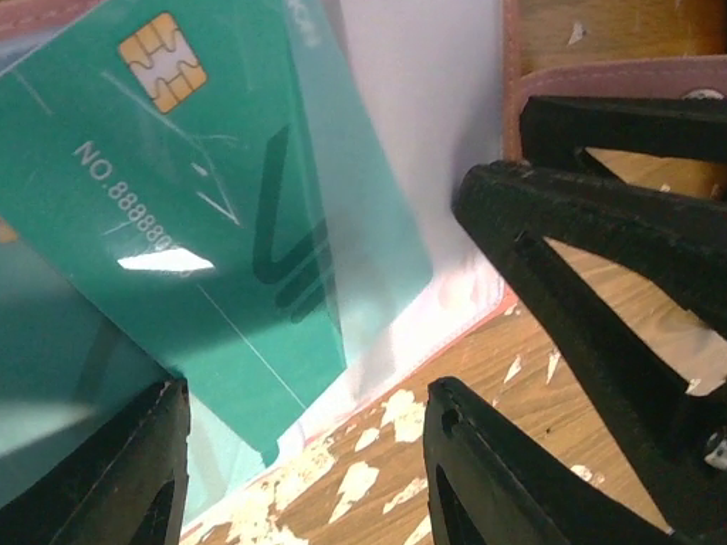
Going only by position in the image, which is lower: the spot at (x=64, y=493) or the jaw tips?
the spot at (x=64, y=493)
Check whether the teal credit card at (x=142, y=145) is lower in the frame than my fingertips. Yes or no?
no
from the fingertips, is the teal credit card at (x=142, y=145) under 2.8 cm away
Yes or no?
no
